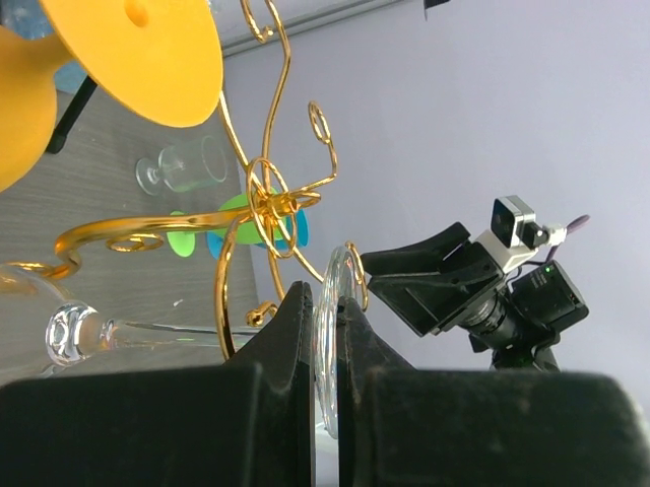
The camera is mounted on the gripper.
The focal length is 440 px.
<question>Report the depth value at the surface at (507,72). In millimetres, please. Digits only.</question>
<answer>869</answer>
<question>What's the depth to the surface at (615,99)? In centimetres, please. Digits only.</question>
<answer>81.2</answer>
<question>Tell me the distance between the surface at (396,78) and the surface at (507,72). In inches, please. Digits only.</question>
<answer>8.8</answer>
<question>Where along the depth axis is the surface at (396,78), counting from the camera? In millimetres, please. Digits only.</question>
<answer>930</answer>
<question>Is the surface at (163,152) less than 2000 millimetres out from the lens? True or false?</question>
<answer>True</answer>
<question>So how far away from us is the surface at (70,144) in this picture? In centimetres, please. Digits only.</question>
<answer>53.4</answer>
